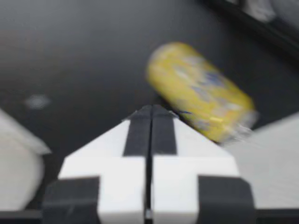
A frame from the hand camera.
Side to side, the width of the can at 201,91 is about 67 mm.
